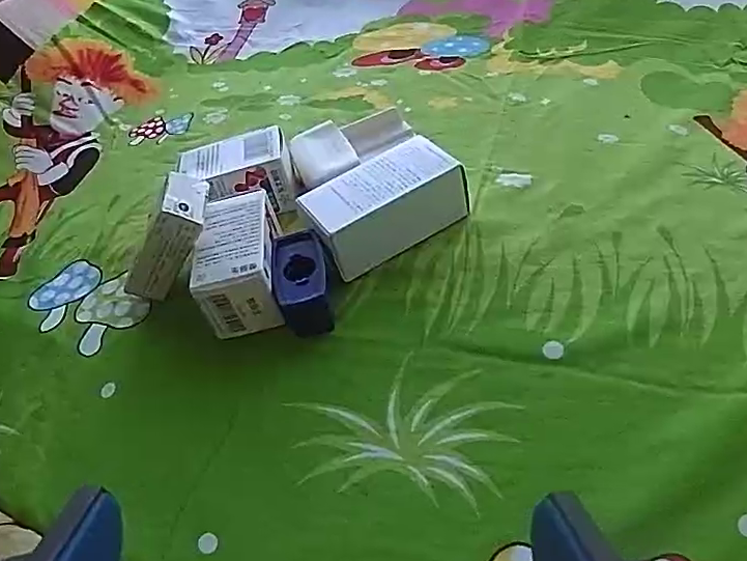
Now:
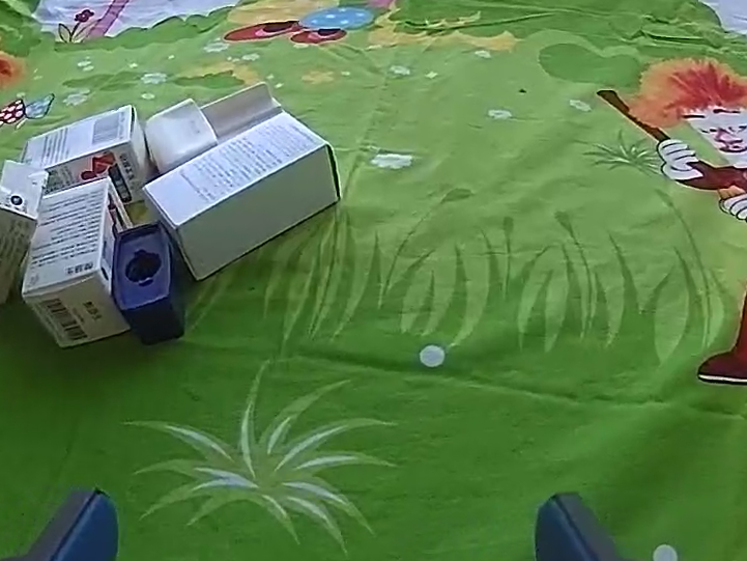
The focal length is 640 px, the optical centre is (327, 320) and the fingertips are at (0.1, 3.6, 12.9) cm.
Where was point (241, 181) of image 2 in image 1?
[386, 196]
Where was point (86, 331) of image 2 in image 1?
[246, 324]
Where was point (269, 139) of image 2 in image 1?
[408, 159]
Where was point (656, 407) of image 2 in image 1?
[743, 397]
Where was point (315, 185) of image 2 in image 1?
[450, 200]
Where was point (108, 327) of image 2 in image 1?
[266, 321]
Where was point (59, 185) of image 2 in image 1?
[216, 195]
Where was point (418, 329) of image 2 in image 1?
[541, 327]
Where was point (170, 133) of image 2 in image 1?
[313, 151]
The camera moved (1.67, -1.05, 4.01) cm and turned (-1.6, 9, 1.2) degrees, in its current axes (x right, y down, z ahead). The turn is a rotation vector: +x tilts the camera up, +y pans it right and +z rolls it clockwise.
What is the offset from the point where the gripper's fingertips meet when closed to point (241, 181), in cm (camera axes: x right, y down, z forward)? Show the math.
Same point in image 1: (386, 196)
Lens distortion: too large to triangulate
Depth by eye ≈ 28.1 cm
Right of the camera ≈ -3.9 cm
Down from the camera ≈ -6.2 cm
From the fingertips = (right, down, depth) − fingertips = (-3.9, -6.2, 28.1) − (0.1, 3.6, 12.9) = (-4.0, -9.8, 15.2) cm
If I closed now, would that point be between the fingertips? no
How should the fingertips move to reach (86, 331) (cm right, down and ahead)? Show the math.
Same point in image 1: (246, 324)
Lens distortion: too large to triangulate
Depth by eye ≈ 27.8 cm
Right of the camera ≈ -11.0 cm
Down from the camera ≈ 0.5 cm
From the fingertips = (right, down, depth) − fingertips = (-11.0, 0.5, 27.8) − (0.1, 3.6, 12.9) = (-11.1, -3.1, 14.9) cm
If I closed now, would that point be between the fingertips? no
